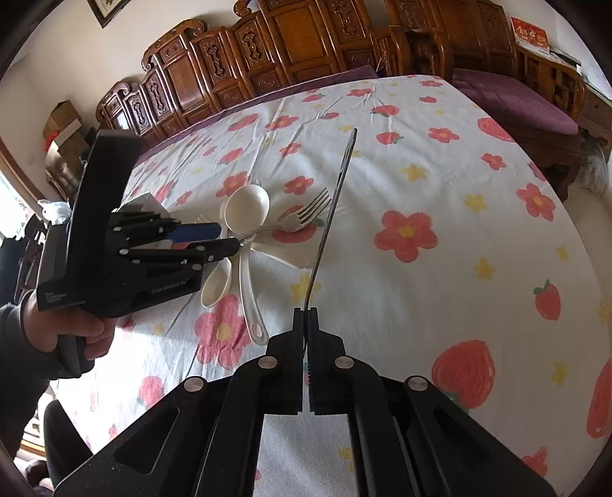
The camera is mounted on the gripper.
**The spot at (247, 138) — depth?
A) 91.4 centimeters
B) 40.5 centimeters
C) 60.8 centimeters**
B

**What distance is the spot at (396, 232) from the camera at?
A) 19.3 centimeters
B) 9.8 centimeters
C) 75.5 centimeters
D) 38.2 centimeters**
A

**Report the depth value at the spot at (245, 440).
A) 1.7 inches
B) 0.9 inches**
A

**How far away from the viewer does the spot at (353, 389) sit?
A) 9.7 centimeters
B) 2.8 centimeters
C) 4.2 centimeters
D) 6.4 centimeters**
D

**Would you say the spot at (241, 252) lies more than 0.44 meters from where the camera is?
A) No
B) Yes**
A

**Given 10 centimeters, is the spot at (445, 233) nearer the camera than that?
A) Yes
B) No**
B

